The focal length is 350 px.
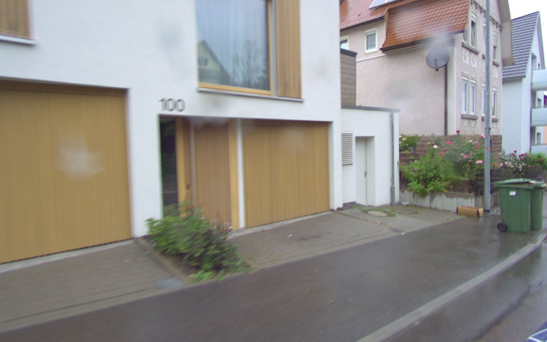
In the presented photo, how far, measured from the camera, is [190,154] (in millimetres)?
6612

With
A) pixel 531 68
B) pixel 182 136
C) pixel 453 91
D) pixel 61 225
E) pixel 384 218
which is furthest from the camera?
pixel 531 68

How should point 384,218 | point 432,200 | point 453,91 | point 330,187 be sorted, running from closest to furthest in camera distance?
1. point 384,218
2. point 330,187
3. point 432,200
4. point 453,91

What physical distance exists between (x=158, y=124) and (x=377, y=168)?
25.0 ft

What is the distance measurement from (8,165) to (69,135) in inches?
32.2

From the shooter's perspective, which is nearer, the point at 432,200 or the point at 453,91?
the point at 432,200

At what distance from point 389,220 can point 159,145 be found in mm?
5638

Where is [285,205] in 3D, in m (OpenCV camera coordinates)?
(0.29, 0.78, 8.26)

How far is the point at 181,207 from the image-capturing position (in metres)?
5.60

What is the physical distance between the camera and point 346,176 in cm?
1013

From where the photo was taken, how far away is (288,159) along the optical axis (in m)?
8.29

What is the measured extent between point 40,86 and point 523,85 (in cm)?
2926

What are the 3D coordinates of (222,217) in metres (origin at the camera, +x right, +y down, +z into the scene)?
(-1.04, 0.91, 7.12)

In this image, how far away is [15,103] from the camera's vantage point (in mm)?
4399

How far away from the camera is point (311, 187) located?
8827 millimetres

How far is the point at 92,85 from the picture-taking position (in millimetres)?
4818

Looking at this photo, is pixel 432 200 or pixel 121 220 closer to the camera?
pixel 121 220

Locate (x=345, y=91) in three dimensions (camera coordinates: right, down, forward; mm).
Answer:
(2351, -2499, 11580)

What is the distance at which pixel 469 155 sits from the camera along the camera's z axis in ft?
37.7

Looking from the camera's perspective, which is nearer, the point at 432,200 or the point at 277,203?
the point at 277,203

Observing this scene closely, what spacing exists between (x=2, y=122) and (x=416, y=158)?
13.4m

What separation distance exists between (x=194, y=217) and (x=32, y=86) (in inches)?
131

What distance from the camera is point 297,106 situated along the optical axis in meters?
8.05
